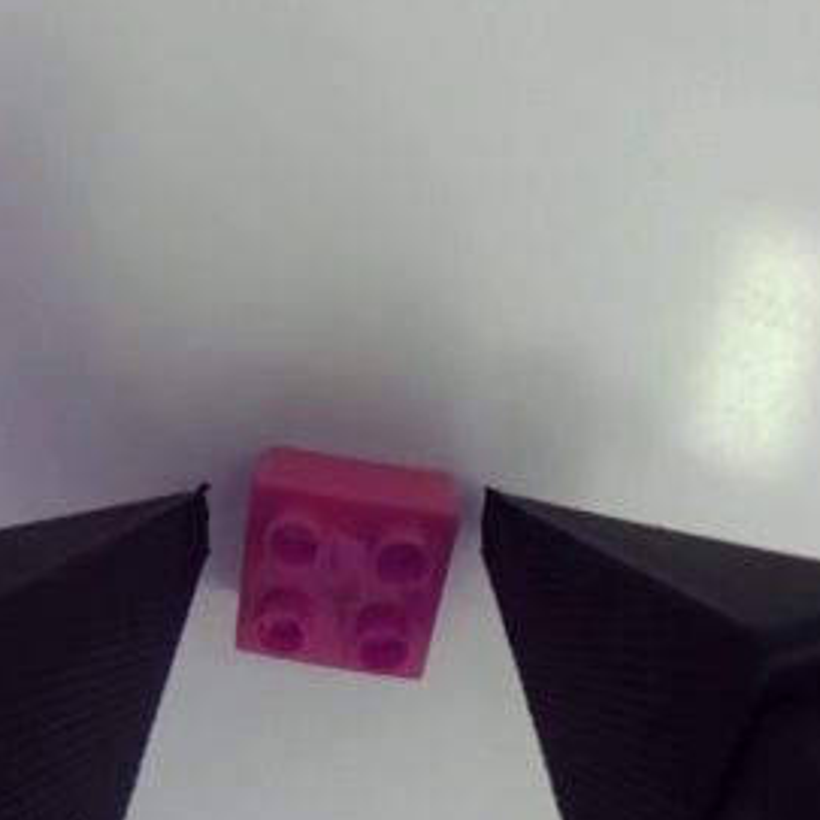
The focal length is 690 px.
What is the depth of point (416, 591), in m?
0.097
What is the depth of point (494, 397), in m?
0.115
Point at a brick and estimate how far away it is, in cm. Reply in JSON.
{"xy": [355, 564], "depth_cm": 9.9}
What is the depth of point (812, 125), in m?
0.106
